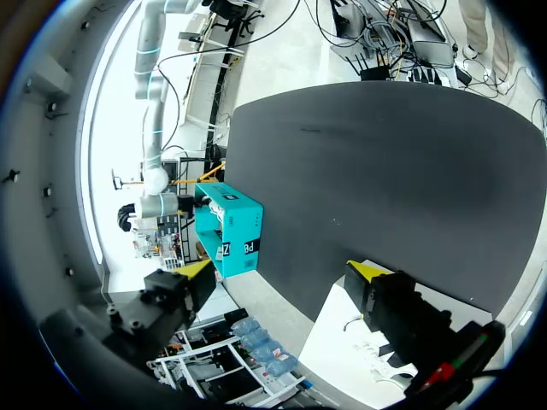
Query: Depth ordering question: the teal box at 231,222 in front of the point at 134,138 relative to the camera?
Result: yes
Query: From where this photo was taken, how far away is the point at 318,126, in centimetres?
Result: approximately 44cm
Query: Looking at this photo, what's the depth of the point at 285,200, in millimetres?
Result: approximately 564mm
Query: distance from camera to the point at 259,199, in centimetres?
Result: approximately 68cm
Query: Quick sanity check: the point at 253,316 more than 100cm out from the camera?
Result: yes
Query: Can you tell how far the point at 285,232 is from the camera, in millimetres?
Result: approximately 575mm
